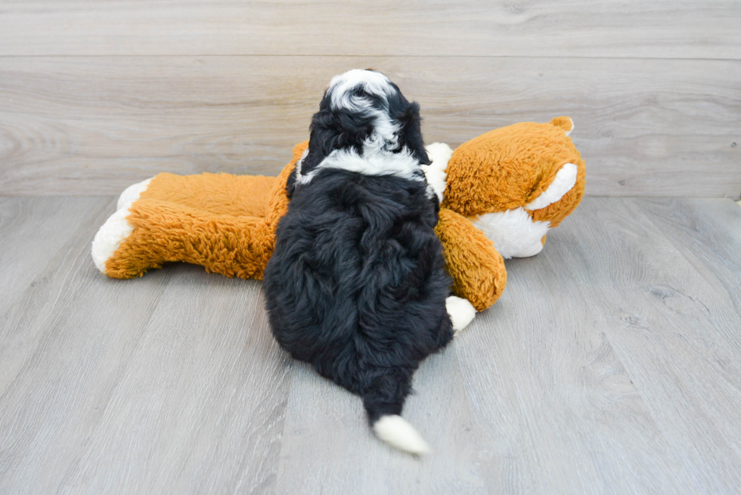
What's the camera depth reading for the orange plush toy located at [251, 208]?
About 899mm
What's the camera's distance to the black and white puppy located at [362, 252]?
About 698mm
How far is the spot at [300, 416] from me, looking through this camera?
About 675mm
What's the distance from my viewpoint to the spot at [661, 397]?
About 695mm
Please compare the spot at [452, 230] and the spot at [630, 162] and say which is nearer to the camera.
The spot at [452, 230]
